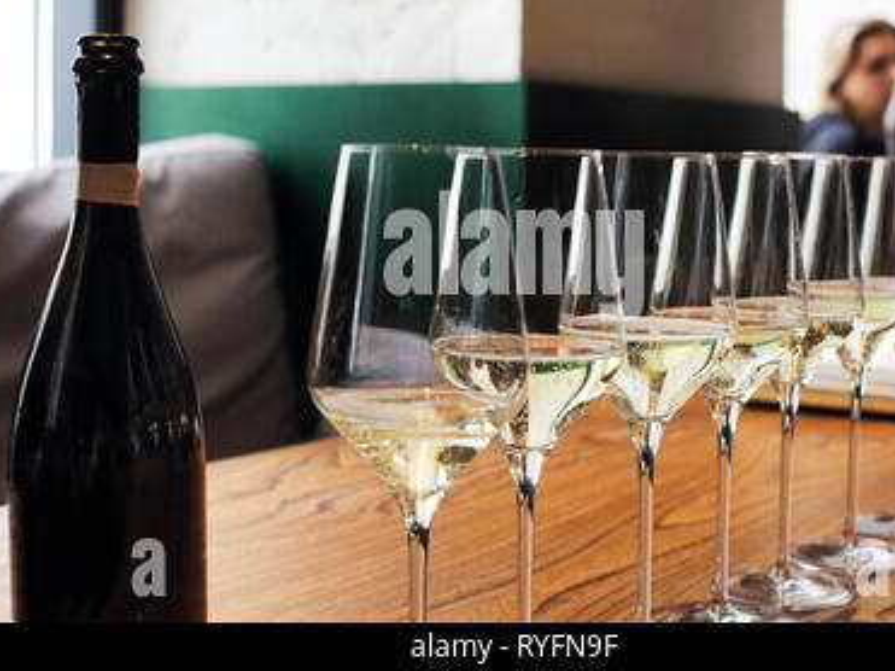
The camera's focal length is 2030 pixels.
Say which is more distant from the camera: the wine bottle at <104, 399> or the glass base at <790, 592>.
The glass base.

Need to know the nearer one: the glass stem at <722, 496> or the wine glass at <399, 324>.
The wine glass.

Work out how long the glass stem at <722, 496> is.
About 4.4 in.

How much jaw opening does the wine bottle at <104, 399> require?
About 3.1 in.

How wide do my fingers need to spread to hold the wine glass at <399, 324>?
About 3.4 in.

